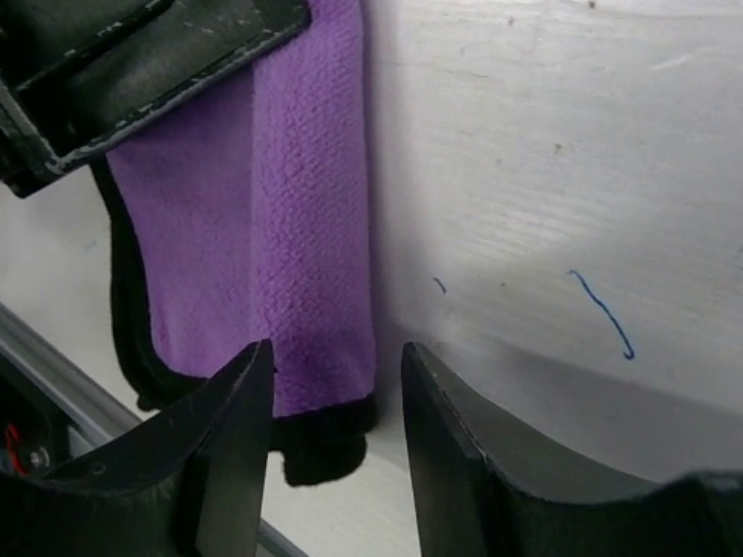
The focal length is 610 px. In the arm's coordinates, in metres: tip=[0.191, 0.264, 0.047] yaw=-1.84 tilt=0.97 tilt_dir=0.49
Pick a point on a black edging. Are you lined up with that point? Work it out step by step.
Black edging: at (321, 443)
Spot straight below the gripper: (428, 325)
Offset right in the image ≈ -0.012 m
Offset up in the image ≈ -0.029 m
Image right, in the arm's axes = (cos(yaw), sin(yaw)) = (cos(-1.84), sin(-1.84)) = (-0.266, -0.964)
Image up, in the arm's axes = (-sin(yaw), cos(yaw)) = (0.964, -0.266)
Move = offset right * image right + offset up * image up = -0.012 * (-0.266, -0.964) + (-0.029) * (0.964, -0.266) = (-0.025, 0.019) m
New position = tip + move = (0.191, 0.264) + (-0.025, 0.019) = (0.166, 0.283) m
Distance to move = sqrt((-0.025)^2 + 0.019^2) = 0.031 m
Lined up (within 0.02 m)? 0.031 >= 0.02, so no
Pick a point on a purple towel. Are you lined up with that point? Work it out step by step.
Purple towel: at (234, 257)
Spot straight below the gripper: (428, 325)
Offset right in the image ≈ -0.066 m
Offset up in the image ≈ 0.014 m
Image right, in the arm's axes = (cos(yaw), sin(yaw)) = (cos(-1.84), sin(-1.84)) = (-0.266, -0.964)
Image up, in the arm's axes = (-sin(yaw), cos(yaw)) = (0.964, -0.266)
Move = offset right * image right + offset up * image up = -0.066 * (-0.266, -0.964) + 0.014 * (0.964, -0.266) = (0.031, 0.060) m
New position = tip + move = (0.191, 0.264) + (0.031, 0.060) = (0.222, 0.324) m
Distance to move = sqrt(0.031^2 + 0.060^2) = 0.068 m
Lined up (within 0.02 m)? 0.068 >= 0.02, so no
